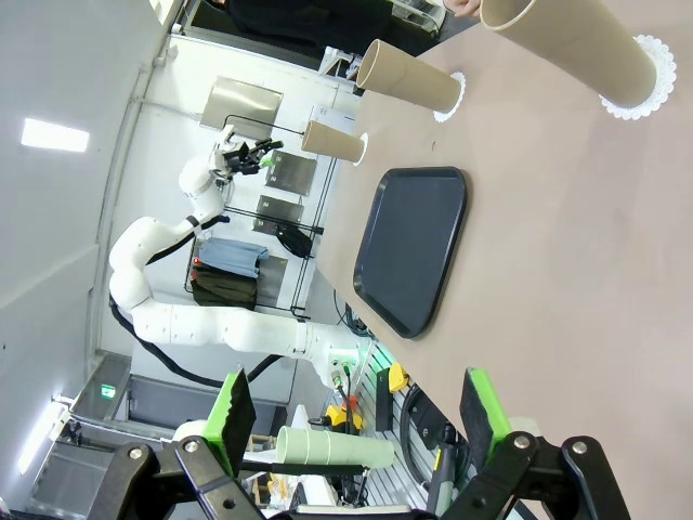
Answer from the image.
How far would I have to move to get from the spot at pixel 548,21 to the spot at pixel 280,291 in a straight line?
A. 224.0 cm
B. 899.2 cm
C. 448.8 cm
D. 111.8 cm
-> C
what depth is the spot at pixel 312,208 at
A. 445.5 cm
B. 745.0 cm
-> A
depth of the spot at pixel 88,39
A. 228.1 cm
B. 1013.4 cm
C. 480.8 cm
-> A
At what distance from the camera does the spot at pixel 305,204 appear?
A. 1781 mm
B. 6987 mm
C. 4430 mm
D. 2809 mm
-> C
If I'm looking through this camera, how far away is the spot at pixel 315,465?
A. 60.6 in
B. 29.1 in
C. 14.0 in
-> B
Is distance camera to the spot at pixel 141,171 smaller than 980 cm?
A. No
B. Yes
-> B
